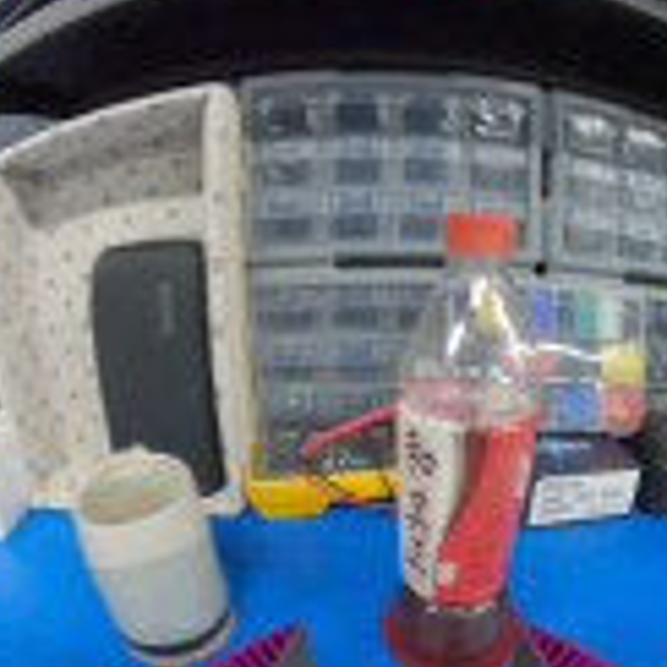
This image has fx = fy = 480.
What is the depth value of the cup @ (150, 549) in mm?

209 millimeters

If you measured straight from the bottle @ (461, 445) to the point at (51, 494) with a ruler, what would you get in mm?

429 millimeters

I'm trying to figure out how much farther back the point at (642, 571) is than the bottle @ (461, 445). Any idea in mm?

86 millimeters

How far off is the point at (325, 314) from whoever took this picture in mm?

441 millimeters

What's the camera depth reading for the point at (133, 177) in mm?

404 millimeters

